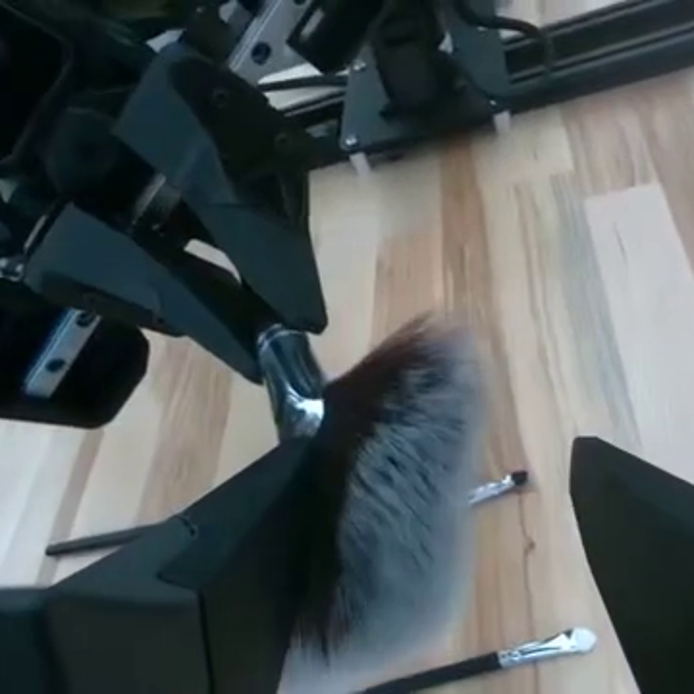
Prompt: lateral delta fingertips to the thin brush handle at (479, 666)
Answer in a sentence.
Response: The left/right gap between the gripper fingers and the thin brush handle at (479, 666) measures 2.6 cm right.

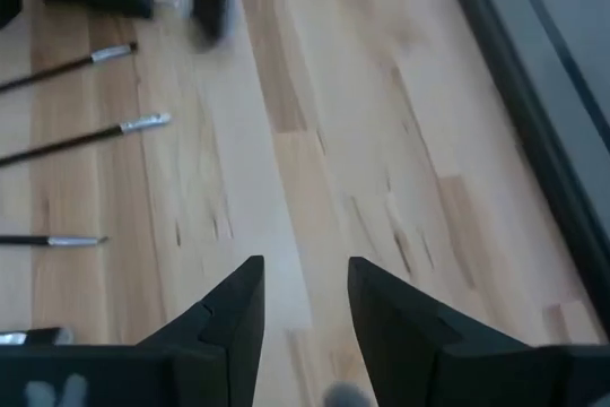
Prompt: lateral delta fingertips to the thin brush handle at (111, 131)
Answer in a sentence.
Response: The left/right gap between the gripper fingers and the thin brush handle at (111, 131) measures 12.7 cm left.

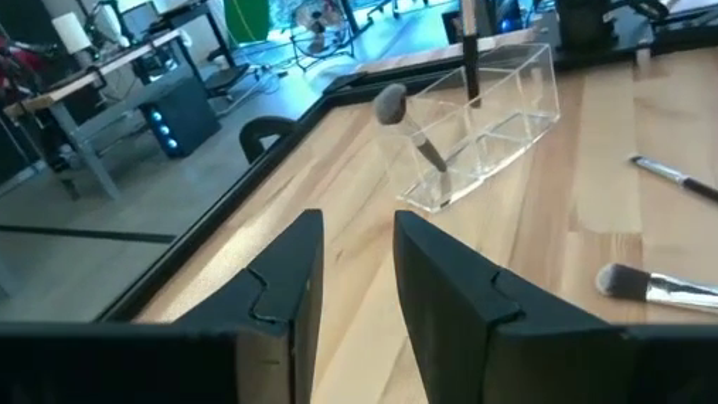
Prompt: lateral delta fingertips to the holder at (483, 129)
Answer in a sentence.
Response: The left/right gap between the gripper fingers and the holder at (483, 129) measures 14.7 cm right.

